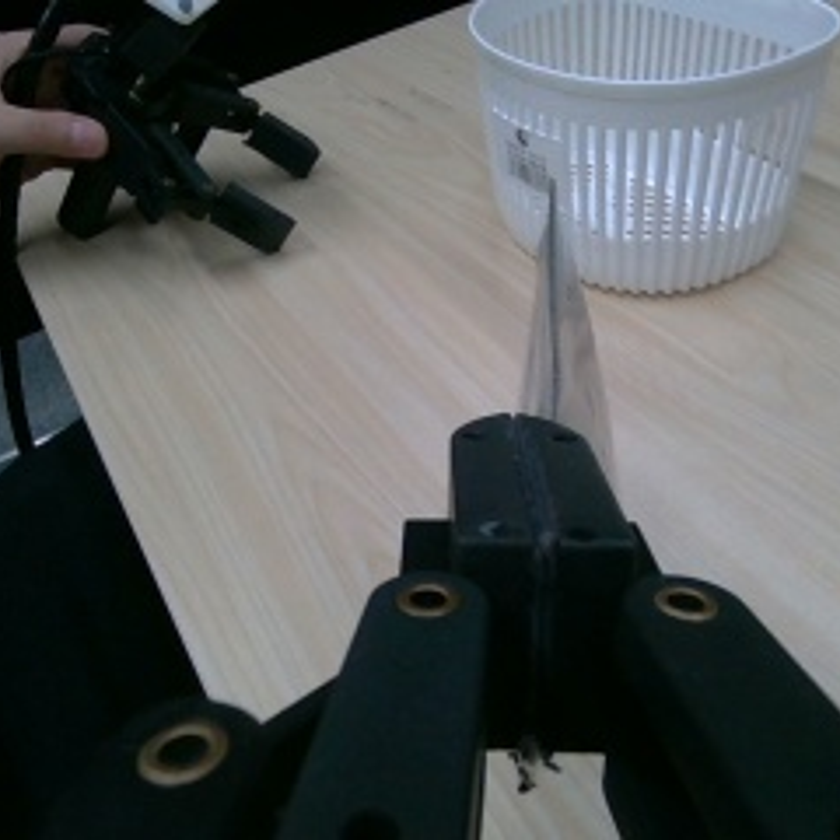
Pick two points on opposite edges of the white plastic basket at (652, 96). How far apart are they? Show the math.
True span ≈ 12.9 cm
Opposite edges: (491, 147), (803, 147)
Span in pixels = 803 - 491 = 312 px
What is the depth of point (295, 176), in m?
0.468
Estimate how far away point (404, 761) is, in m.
0.054
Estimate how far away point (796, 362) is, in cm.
30.6
